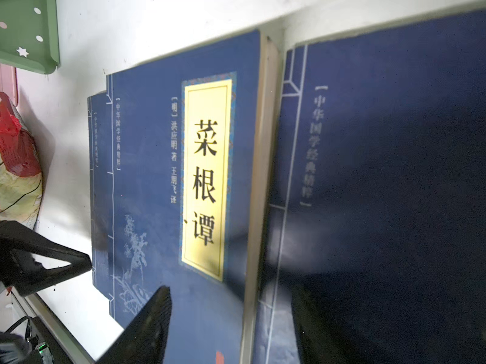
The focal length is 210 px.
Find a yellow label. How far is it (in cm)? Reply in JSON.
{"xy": [207, 97], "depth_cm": 10.0}
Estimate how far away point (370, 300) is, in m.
0.080
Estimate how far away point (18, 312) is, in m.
0.468
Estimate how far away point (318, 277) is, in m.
0.091
